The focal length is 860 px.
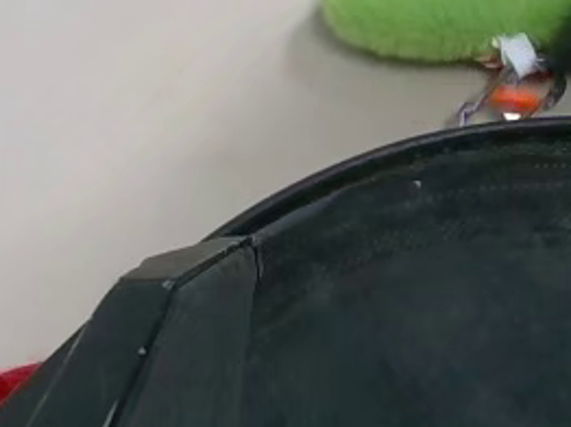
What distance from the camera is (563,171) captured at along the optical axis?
0.142 m

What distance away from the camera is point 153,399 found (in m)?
0.073

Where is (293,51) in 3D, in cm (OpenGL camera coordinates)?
(0.2, 4.1, -21.9)

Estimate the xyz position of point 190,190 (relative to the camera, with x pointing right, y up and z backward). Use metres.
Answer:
(-0.019, 0.005, -0.189)

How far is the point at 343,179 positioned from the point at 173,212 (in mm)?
48

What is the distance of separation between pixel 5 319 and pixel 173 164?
47 mm

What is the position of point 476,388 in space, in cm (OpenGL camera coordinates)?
(2.9, -2.7, -13.0)

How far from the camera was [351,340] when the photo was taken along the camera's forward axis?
5.44 inches

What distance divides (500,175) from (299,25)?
0.097 metres

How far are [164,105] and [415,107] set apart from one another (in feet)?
0.197

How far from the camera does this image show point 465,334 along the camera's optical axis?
0.441ft

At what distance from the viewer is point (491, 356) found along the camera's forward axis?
0.132m

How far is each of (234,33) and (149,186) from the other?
0.058 meters

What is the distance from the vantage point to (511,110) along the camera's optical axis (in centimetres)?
18.1

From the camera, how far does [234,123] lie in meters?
0.203

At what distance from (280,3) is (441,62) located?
0.178ft

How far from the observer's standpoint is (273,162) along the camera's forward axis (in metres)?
0.190

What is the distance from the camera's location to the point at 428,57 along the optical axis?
20.3 centimetres
